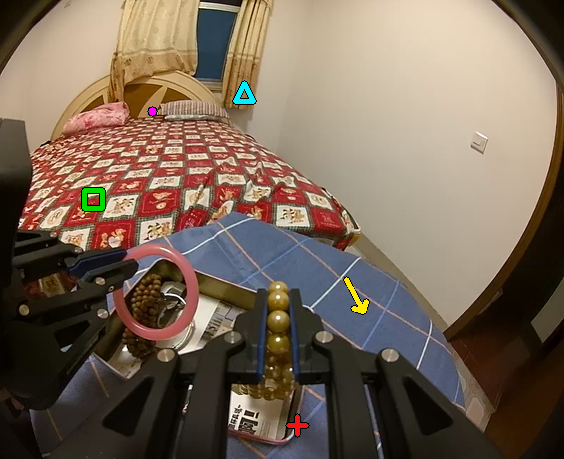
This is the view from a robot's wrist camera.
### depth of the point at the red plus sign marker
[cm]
15.6

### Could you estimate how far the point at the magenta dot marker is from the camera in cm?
153.0

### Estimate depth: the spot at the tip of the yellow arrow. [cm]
29.0

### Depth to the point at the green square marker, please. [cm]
36.1

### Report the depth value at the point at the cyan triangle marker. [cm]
177.1

